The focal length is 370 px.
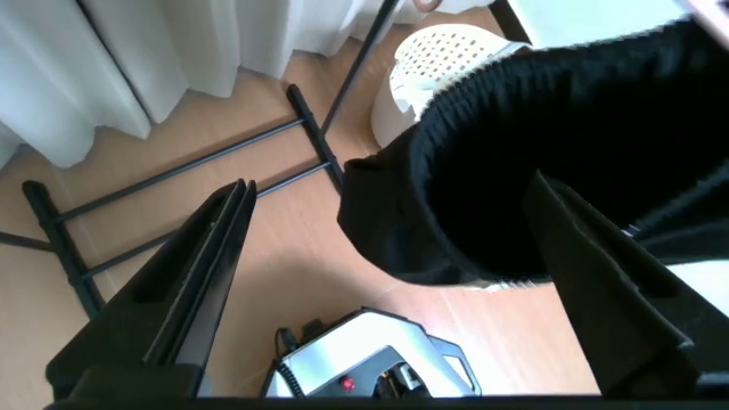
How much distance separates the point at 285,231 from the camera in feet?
3.716

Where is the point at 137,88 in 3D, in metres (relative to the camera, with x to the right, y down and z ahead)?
(-0.529, -0.278, 0.866)

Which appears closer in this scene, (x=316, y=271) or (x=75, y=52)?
(x=75, y=52)

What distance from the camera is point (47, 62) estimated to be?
691 millimetres

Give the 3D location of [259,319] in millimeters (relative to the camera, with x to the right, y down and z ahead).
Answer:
(-290, 324, 1050)

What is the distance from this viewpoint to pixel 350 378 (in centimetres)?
88.1

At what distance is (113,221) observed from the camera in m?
1.006

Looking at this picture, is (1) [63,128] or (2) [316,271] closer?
(1) [63,128]

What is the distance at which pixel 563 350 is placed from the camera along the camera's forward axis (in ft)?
4.231

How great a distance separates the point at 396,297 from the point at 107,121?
95.1 cm

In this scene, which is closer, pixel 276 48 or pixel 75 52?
pixel 75 52

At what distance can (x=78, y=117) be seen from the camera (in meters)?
0.871

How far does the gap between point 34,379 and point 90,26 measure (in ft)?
2.729

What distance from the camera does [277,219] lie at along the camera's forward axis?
1.136m

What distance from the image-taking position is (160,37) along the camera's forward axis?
813 mm

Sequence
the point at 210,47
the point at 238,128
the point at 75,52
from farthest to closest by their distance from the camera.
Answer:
the point at 238,128 → the point at 210,47 → the point at 75,52

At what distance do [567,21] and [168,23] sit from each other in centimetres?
133.1

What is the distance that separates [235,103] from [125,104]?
0.353 m

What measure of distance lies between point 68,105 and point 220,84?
0.371 metres

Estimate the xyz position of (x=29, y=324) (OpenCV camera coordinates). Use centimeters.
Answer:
(-82.4, 29.4, 91.0)

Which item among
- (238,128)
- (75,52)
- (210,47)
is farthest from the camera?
(238,128)

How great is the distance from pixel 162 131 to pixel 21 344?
640mm

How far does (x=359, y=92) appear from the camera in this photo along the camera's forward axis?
1.317 metres
